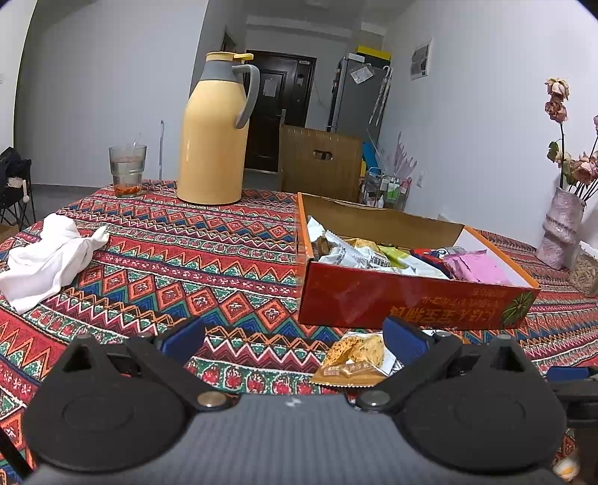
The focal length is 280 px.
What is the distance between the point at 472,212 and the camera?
1.23m

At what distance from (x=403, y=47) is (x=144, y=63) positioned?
8.499 feet

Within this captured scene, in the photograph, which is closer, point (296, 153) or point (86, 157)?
point (296, 153)

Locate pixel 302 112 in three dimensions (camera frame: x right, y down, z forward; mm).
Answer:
(134, -2303, 4293)

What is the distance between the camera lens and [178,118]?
2286 mm

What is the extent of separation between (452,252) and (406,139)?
2129 mm

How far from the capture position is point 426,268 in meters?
0.33

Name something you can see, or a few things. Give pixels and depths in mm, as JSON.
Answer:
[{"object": "yellow thermos", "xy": [213, 138], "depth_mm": 468}, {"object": "orange-edged biscuit packet", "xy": [355, 358], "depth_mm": 194}]

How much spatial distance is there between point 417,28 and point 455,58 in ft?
3.00

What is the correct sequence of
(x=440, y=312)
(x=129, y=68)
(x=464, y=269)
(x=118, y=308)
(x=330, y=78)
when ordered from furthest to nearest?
1. (x=330, y=78)
2. (x=129, y=68)
3. (x=464, y=269)
4. (x=440, y=312)
5. (x=118, y=308)

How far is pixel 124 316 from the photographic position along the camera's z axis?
0.717ft

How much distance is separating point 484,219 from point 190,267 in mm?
1339

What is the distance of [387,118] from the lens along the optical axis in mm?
2605

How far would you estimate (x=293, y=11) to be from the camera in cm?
300.3

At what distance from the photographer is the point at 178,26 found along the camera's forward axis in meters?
1.85

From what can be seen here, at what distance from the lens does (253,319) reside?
0.839 feet

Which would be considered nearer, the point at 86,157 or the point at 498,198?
the point at 498,198

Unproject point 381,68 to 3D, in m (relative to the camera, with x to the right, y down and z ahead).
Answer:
(0.958, -2.002, 2.504)
